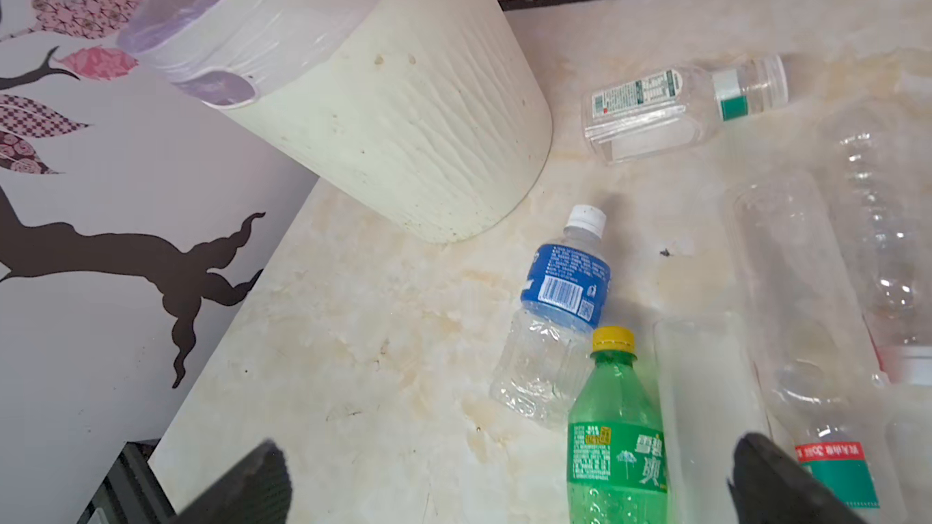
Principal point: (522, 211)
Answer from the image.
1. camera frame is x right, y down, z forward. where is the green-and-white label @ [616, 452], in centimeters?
[6.4, 14.0, 27.2]
